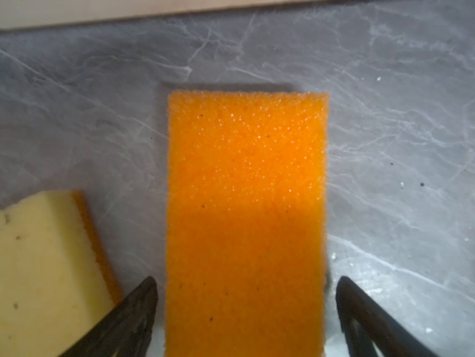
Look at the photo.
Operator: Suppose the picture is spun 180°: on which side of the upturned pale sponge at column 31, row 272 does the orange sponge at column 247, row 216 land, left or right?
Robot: left
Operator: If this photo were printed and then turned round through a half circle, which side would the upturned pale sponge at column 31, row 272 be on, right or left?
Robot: right
